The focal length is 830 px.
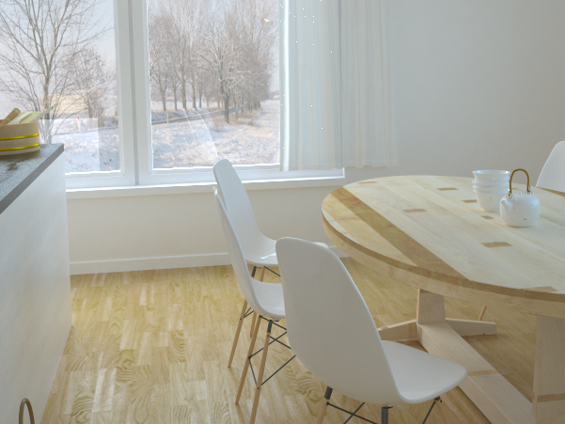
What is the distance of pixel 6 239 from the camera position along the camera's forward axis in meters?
2.69

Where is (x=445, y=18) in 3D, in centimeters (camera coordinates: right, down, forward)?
(109, -129, 546)

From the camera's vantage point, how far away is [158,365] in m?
3.85

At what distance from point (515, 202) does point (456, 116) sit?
2.65m

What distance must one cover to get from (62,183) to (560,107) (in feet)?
11.3

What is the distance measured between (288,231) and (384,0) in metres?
1.65

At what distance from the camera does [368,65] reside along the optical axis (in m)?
5.36

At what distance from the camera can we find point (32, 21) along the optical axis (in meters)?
5.18

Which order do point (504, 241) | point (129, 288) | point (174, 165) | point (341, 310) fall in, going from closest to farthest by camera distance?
point (341, 310), point (504, 241), point (129, 288), point (174, 165)

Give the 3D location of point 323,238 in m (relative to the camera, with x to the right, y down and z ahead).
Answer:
(0.28, 0.17, 5.62)

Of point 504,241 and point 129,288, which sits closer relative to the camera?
point 504,241

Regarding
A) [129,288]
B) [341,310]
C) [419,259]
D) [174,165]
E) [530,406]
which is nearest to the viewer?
[341,310]

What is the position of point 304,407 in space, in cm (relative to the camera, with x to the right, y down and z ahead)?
(9, 76, 336)

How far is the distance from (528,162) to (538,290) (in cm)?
362

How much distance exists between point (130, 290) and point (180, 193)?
2.35ft

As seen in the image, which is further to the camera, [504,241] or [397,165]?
[397,165]

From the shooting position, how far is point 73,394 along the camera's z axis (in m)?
3.56

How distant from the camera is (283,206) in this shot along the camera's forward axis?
554cm

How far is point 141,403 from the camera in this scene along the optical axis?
3445 millimetres

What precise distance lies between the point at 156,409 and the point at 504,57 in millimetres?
3474

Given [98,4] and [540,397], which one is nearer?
[540,397]

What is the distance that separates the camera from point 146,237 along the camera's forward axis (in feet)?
17.9

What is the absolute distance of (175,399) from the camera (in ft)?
11.4
